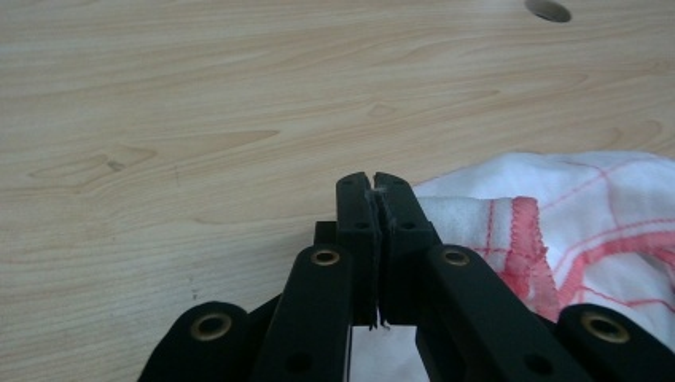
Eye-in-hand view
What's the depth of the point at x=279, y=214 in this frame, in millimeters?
186 mm
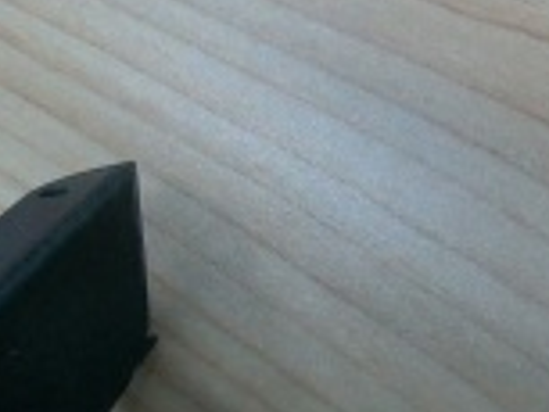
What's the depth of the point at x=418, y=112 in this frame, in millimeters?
113 mm
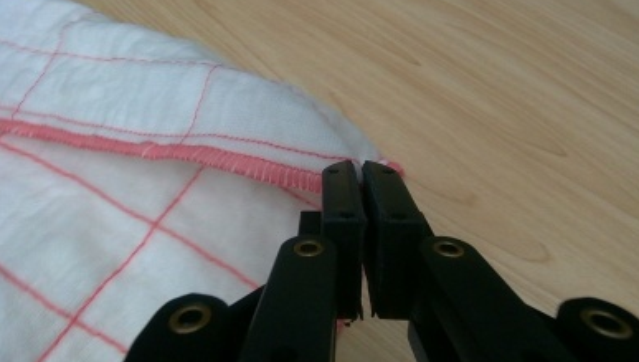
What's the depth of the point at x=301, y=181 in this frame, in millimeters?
130 mm
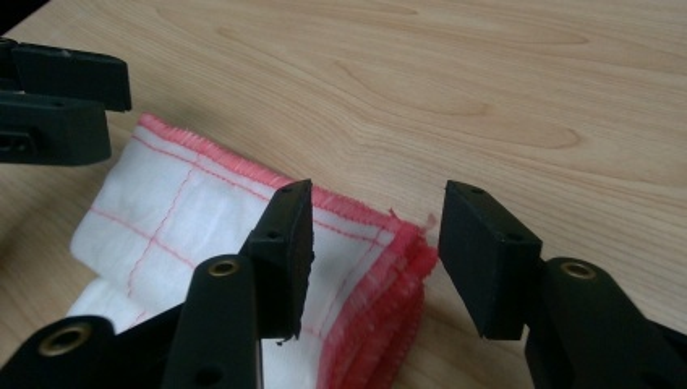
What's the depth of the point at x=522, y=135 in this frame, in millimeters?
163 mm
